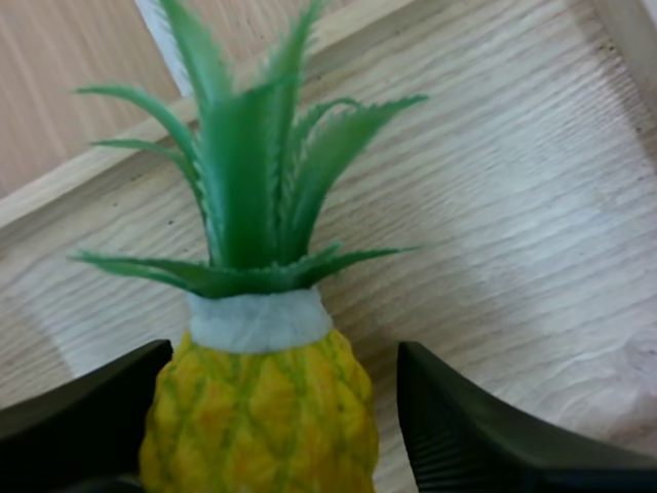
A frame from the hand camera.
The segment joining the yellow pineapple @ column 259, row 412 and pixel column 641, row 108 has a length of 13.5 centimeters.
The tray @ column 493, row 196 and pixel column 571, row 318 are 4.5 centimeters apart.
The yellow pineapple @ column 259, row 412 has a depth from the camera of 7.4 centimeters.
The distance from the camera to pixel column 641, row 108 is 11.8 centimeters.
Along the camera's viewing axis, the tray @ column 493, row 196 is 12.4 centimeters out.
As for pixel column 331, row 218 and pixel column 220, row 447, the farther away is pixel column 331, row 218.
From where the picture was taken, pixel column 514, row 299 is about 12.4 centimeters away.
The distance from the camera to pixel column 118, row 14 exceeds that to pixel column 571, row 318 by 2.3 centimeters.
